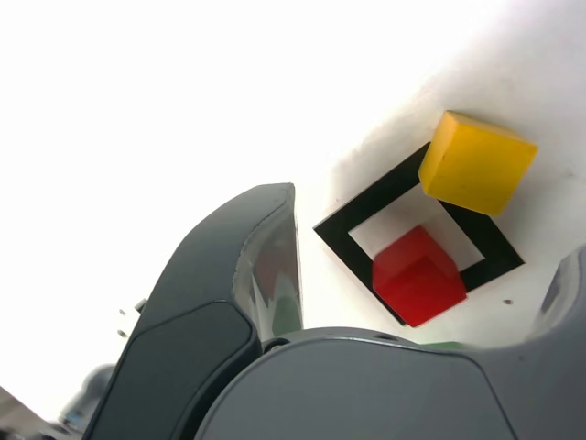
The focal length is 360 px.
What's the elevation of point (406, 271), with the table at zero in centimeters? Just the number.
4
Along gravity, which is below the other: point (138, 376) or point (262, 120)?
point (262, 120)
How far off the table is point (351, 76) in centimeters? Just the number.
0
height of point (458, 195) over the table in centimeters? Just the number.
4
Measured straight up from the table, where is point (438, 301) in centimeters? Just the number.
4
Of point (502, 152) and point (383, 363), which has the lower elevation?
point (502, 152)
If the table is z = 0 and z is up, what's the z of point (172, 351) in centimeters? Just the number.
19
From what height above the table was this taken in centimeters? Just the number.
23
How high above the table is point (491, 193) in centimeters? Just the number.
4
